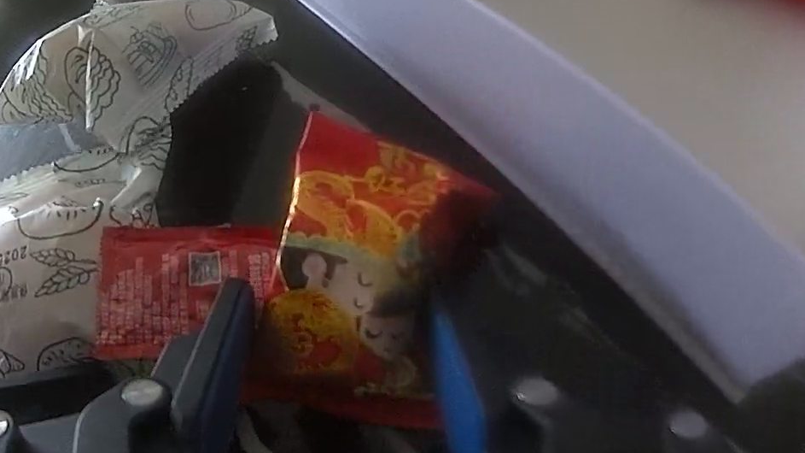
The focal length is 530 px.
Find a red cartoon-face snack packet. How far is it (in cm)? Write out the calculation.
Position in the image: (376, 218)
Edges: (335, 414), (403, 148)
Apparent size = sqrt((403 - 335)^2 + (414 - 148)^2) = 275 px
True size ≈ 6.6 cm
Depth = focal length * true size / apparent size = 530 * 6.6 / 275 = 12.7 cm
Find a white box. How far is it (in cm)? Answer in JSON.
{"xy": [732, 144], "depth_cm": 12.7}
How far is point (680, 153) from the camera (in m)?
0.08
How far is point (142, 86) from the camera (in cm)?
16.3
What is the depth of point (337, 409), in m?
0.11
